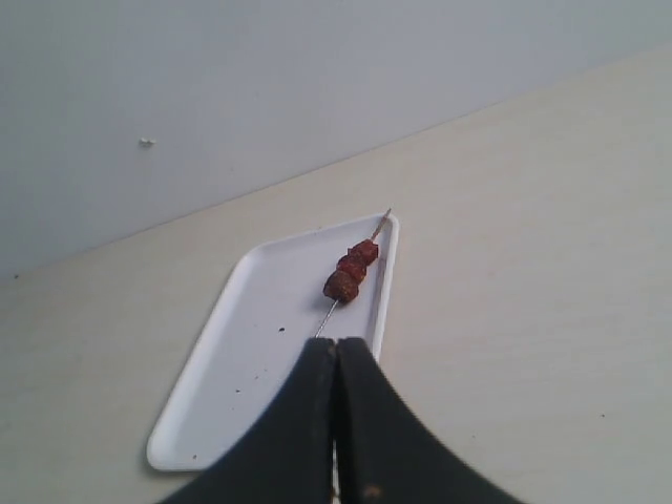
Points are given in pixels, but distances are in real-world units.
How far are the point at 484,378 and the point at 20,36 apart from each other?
67.0 cm

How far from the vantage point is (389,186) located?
578mm

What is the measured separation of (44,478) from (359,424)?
49.2 centimetres

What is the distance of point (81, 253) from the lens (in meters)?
0.872

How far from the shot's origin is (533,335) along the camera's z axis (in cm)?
34.2

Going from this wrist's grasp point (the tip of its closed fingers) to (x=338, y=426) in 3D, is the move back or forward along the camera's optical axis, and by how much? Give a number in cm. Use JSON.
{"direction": "back", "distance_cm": 2.1}

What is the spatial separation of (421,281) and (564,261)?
109 millimetres

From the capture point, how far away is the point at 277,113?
0.665 metres

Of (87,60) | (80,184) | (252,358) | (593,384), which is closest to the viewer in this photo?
(593,384)

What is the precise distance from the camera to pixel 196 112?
0.682 metres

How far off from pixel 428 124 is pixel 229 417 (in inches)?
16.26

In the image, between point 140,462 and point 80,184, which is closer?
point 140,462

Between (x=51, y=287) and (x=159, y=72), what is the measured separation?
1.264 feet

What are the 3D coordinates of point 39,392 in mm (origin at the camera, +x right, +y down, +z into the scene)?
(-322, 177, 571)

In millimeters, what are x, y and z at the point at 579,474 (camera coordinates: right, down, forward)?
(125, 124, 267)

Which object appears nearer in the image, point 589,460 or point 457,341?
point 589,460

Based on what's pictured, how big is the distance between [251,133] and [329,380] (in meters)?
0.625

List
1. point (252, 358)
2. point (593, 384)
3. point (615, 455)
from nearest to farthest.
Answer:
point (615, 455) < point (593, 384) < point (252, 358)

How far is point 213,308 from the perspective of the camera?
54.6 centimetres

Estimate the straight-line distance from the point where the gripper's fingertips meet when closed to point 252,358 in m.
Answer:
0.349

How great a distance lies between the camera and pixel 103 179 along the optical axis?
0.782 m

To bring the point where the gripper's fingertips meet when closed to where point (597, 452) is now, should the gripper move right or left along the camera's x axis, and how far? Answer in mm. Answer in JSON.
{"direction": "right", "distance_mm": 137}

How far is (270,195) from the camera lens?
70.7 cm

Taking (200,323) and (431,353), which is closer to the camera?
(431,353)

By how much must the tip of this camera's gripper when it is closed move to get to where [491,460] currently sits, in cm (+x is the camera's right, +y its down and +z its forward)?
(8.9, 9.7, 17.2)

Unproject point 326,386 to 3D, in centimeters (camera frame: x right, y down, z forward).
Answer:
(-0.1, 2.8, 9.3)

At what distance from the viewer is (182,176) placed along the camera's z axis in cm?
75.6
